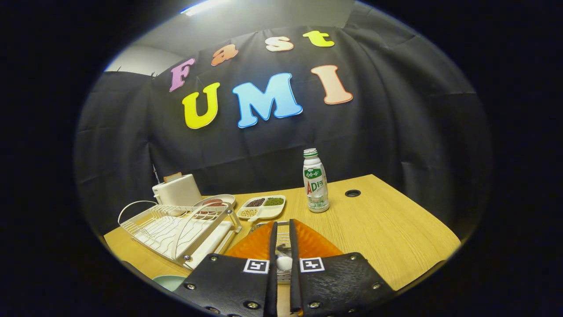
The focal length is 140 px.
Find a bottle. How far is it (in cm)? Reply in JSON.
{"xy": [316, 181], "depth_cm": 35.6}
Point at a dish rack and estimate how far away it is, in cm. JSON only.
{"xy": [176, 227], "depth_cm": 33.1}
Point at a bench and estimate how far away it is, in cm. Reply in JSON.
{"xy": [387, 219], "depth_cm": 24.5}
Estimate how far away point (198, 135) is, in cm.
72.0
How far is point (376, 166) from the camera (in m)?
0.662
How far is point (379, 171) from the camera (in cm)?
66.4
